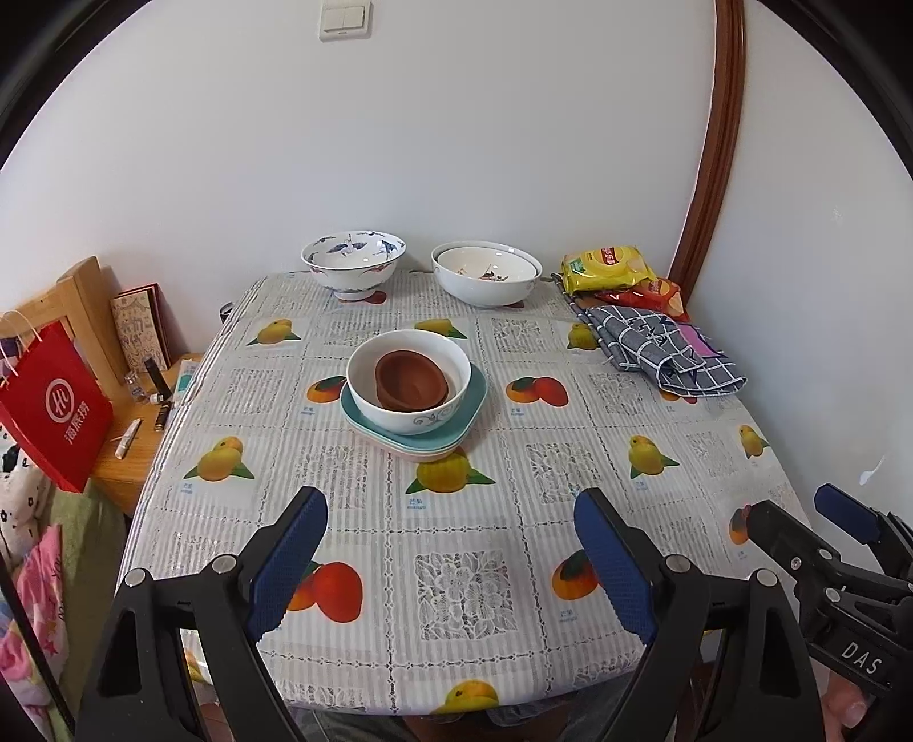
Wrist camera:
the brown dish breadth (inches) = 2.8
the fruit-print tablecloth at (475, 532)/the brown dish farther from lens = brown dish
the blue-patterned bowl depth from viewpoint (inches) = 24.1
